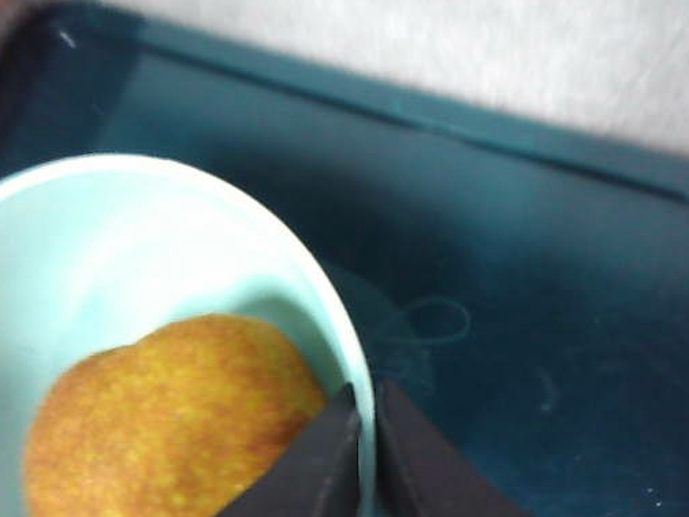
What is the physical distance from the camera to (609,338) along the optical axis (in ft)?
0.523

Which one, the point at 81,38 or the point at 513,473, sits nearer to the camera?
the point at 513,473

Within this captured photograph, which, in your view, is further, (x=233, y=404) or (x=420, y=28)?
(x=420, y=28)

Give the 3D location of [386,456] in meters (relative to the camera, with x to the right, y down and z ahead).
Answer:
(0.007, 0.032, 0.100)

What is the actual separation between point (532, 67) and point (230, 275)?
108mm

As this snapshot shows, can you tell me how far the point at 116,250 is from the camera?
15.4cm

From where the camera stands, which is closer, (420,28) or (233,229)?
(233,229)

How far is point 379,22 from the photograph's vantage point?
0.196m

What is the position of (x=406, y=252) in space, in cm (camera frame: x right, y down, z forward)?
(1.8, -0.2, 17.5)

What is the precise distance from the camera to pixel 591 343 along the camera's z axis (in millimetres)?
160

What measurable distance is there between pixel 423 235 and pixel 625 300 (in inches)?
2.22

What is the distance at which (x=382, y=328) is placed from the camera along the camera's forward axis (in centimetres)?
17.2

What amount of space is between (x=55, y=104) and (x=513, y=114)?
5.89 inches

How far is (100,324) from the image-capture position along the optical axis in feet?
0.535

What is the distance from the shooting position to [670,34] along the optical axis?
17.6 centimetres

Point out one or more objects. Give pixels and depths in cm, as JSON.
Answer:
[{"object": "bowl", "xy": [84, 242], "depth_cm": 15.0}, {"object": "plate", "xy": [576, 298], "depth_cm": 16.3}, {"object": "orange-brown fruit", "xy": [170, 442], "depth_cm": 12.4}]

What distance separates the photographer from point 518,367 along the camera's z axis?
16.3cm

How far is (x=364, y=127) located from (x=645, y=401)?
0.108 m
